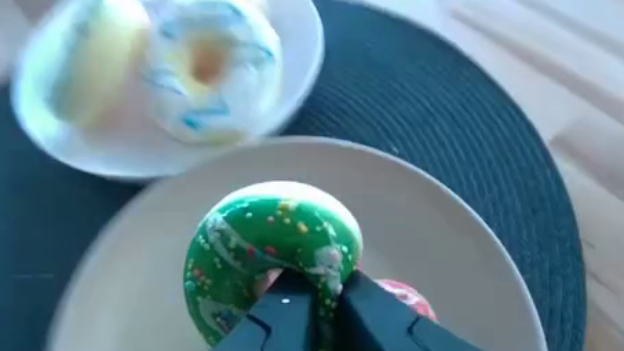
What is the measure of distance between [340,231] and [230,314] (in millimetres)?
33

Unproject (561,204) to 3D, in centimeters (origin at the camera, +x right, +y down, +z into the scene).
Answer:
(13.0, 1.5, 24.0)

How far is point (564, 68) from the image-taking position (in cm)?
29.3

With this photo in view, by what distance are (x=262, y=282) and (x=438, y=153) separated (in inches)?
7.39

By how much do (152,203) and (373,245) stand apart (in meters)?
0.112

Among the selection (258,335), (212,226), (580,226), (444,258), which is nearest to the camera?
(258,335)

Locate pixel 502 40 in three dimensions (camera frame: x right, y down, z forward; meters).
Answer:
(0.125, -0.089, 0.308)

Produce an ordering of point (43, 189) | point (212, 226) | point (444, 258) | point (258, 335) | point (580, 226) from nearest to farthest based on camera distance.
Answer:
point (258, 335)
point (212, 226)
point (444, 258)
point (580, 226)
point (43, 189)

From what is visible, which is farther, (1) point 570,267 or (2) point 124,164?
(2) point 124,164

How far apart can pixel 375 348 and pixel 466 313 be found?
14.6 centimetres

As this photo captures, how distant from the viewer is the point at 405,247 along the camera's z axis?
0.714ft

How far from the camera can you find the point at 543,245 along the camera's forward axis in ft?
0.750

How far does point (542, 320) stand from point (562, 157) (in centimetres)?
9.7

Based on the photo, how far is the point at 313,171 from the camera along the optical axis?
0.233m

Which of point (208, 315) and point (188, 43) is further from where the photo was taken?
point (188, 43)

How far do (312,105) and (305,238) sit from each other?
0.199 metres

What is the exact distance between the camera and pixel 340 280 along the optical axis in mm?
90

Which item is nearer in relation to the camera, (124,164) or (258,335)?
(258,335)

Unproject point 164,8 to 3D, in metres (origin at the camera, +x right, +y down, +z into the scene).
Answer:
(-0.083, -0.093, 0.249)

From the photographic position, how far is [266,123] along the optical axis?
0.248 metres

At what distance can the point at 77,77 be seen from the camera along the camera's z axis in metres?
0.226

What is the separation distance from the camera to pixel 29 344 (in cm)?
20.8

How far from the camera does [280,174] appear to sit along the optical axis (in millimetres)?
233
